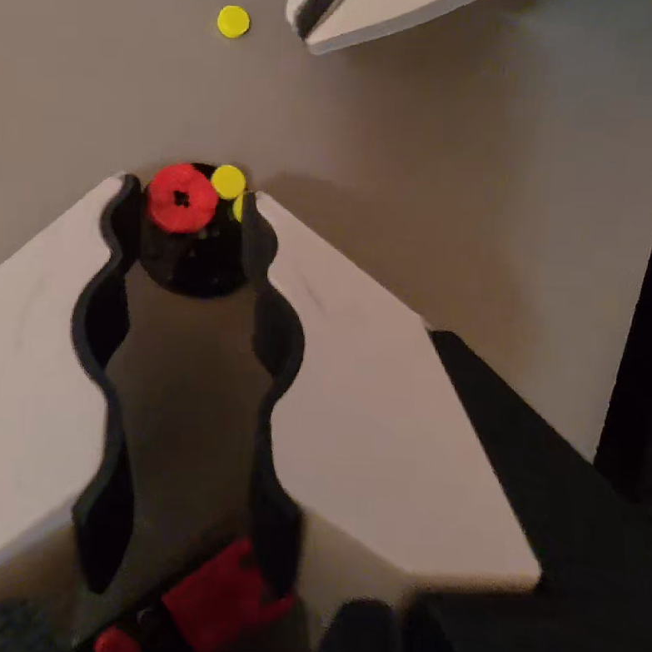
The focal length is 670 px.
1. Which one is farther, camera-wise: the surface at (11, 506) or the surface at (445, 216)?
surface at (445, 216)
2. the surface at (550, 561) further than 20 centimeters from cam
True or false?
false
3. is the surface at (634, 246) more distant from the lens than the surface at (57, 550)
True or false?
true
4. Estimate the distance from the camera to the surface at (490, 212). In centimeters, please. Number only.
19.5
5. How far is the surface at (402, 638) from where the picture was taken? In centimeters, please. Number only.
7.0
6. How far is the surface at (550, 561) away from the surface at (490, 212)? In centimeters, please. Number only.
13.6
